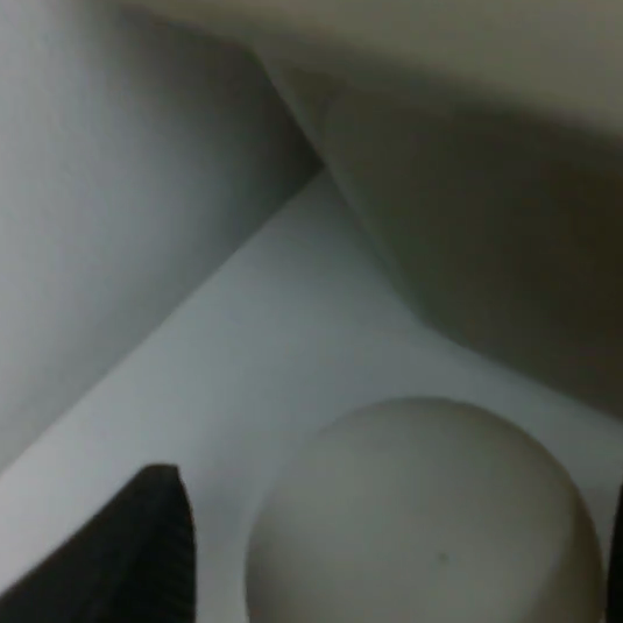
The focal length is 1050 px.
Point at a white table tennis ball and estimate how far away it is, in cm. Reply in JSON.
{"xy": [426, 573], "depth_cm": 11.1}
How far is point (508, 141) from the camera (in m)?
0.08
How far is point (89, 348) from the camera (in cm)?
17.3
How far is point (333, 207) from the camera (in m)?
0.20
